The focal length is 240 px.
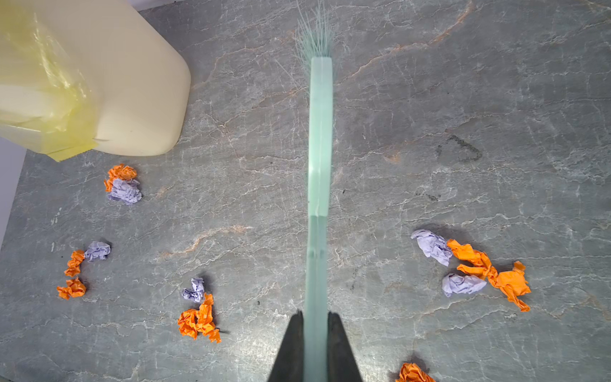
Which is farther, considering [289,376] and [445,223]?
[445,223]

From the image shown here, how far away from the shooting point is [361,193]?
1.040ft

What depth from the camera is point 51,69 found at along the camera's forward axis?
0.826ft

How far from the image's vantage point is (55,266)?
475mm

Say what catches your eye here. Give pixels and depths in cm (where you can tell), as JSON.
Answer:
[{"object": "brush", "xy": [320, 132]}, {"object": "table", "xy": [487, 77], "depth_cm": 29.3}]

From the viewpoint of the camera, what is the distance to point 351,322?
0.970 ft

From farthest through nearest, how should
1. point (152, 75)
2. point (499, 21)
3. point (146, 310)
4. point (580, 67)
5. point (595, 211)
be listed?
1. point (146, 310)
2. point (152, 75)
3. point (499, 21)
4. point (580, 67)
5. point (595, 211)

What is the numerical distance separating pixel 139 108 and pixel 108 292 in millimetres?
299

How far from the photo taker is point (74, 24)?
268 millimetres

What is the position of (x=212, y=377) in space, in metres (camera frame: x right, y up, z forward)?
(-0.127, -0.242, 0.339)

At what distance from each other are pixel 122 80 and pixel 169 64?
0.300 feet

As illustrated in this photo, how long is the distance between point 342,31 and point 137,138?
34.3 centimetres

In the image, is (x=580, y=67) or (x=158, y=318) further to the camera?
(x=158, y=318)

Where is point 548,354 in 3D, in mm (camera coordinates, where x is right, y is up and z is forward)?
(243, -154, 234)

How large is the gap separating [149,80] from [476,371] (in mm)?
536

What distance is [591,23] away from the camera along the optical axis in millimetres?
267

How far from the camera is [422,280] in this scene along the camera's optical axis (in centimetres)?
27.9

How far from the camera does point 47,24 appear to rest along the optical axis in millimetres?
245
